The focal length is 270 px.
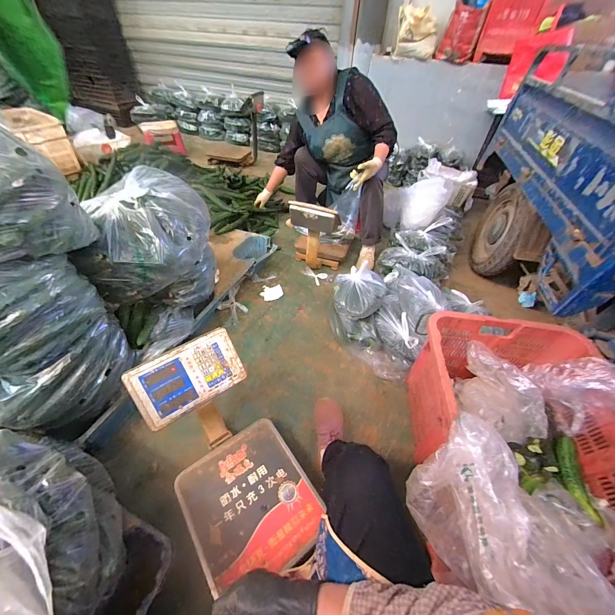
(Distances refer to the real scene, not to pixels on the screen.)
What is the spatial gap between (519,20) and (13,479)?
2905 mm

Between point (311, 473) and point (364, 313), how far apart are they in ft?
1.869

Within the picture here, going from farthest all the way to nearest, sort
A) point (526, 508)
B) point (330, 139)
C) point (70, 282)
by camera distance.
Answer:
point (330, 139) → point (70, 282) → point (526, 508)

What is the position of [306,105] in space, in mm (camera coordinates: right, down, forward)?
(-4, -996, 1340)

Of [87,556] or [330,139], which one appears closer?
[87,556]

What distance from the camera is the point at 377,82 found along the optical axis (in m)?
2.028

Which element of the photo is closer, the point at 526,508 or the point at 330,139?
the point at 526,508

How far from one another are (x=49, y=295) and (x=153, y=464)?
0.565 meters

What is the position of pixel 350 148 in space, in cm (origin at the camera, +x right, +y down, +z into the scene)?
(20.6, -76.0, 130.2)

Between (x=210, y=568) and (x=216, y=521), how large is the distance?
79 millimetres

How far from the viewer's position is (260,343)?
1111mm

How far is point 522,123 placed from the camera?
1304 millimetres

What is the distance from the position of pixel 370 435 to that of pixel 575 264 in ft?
2.653

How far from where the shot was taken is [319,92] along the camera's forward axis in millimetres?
1277

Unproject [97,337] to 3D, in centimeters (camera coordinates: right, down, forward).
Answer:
(-53.3, 7.5, 68.9)

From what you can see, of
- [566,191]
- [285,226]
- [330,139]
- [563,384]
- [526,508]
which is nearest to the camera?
[526,508]

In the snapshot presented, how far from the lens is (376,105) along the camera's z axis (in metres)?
1.228

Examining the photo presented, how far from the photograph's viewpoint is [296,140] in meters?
1.418

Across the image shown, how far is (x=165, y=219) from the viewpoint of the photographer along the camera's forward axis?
832mm

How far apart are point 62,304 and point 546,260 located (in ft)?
4.787

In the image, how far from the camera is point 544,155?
1.083 m

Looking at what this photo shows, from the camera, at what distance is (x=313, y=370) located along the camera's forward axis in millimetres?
1033
